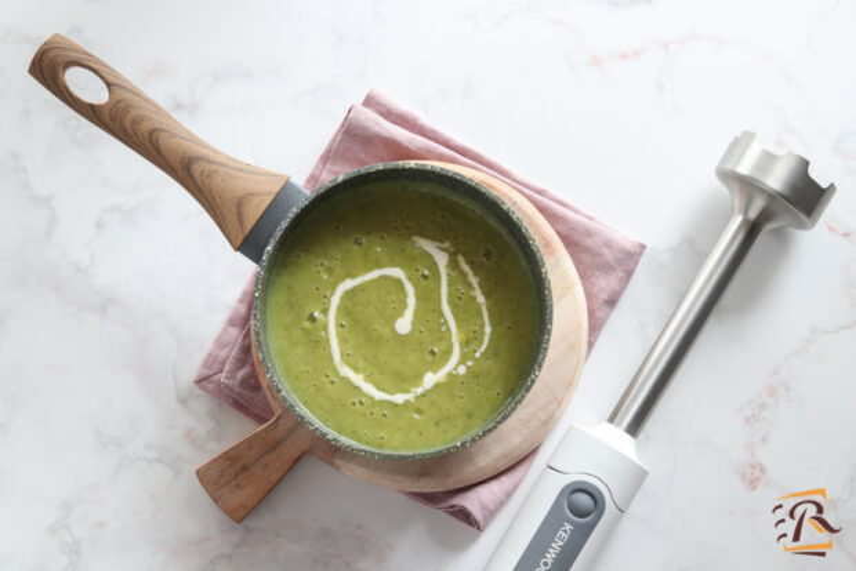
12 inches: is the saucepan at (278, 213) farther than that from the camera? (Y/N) Y.
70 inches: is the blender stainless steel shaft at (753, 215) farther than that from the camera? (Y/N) N.
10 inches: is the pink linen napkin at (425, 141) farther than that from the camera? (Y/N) Y.
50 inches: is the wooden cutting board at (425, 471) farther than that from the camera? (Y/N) N.
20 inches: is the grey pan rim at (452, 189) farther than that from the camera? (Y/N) Y.
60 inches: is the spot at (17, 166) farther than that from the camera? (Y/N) N.
